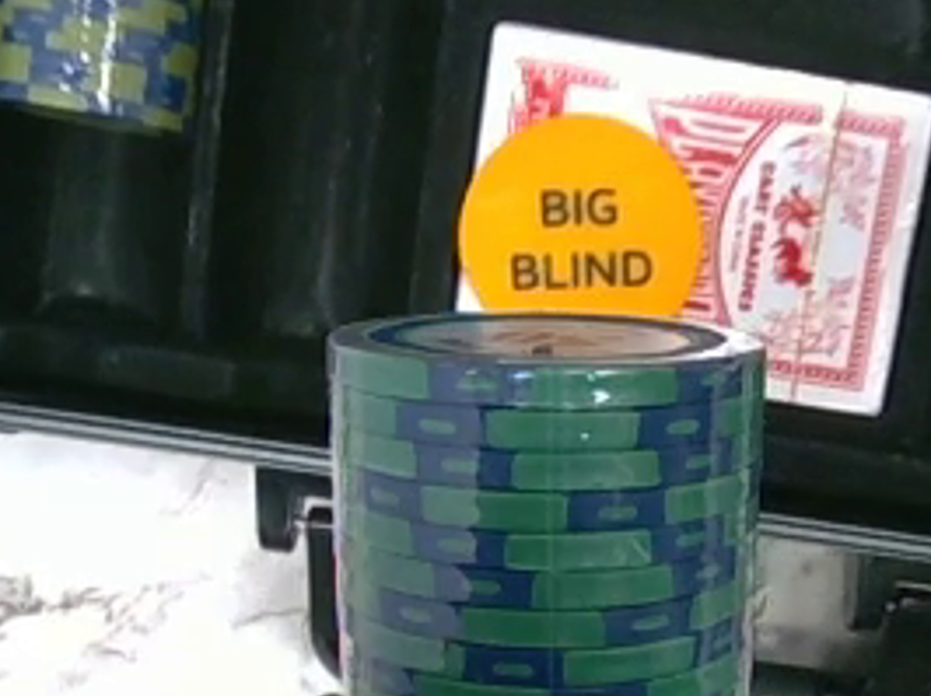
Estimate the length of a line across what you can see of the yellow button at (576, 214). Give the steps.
True size ≈ 4.7 cm
Edge pixels: (464, 210), (702, 219)
Size in the image = sqrt((702 - 464)^2 + (219 - 210)^2) = 238 px
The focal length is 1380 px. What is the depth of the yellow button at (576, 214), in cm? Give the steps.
Distance = focal length * true size / size in the image = 1380 * 4.7 / 238 = 27.3 cm
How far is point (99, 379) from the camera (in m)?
0.264
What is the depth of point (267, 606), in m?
0.317
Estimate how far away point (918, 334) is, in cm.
28.7
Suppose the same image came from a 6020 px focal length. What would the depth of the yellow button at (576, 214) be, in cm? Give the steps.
Distance = focal length * true size / size in the image = 6020 * 4.7 / 238 = 118.9 cm
